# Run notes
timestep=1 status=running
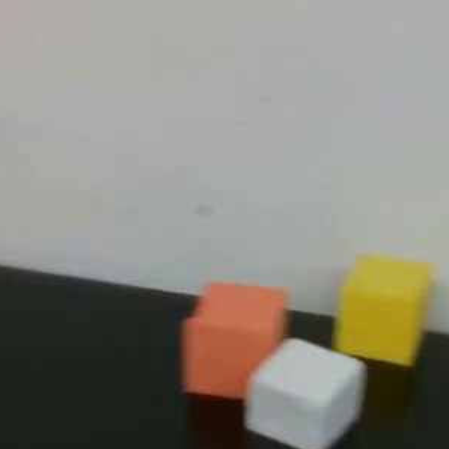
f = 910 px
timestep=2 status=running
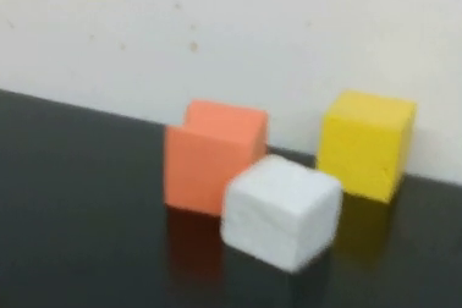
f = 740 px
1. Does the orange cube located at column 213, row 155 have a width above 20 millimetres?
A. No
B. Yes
B.
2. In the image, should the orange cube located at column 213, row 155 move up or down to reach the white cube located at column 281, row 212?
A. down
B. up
A.
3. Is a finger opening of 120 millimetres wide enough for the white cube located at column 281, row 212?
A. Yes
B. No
A.
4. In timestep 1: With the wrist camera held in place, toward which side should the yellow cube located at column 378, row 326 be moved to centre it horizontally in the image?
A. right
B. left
B.
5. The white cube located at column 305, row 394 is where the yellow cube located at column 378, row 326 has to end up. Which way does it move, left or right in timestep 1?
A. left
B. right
A.
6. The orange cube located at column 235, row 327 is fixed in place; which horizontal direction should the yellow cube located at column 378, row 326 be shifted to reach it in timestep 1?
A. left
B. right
A.
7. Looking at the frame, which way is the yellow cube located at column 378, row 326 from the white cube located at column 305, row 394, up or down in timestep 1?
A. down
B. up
B.
